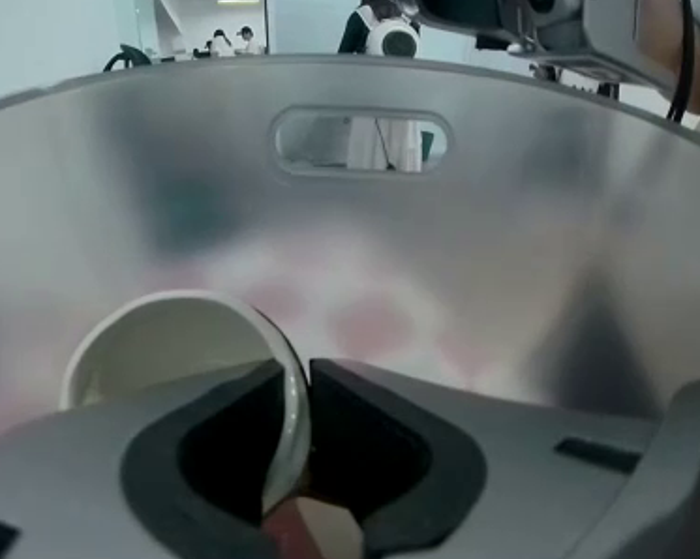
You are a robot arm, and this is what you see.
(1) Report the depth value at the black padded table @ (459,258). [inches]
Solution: not in view
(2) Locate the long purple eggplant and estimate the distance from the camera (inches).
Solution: not in this picture
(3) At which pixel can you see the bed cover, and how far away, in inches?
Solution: not in frame
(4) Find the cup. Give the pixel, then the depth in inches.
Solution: (167,349), 4.9 inches
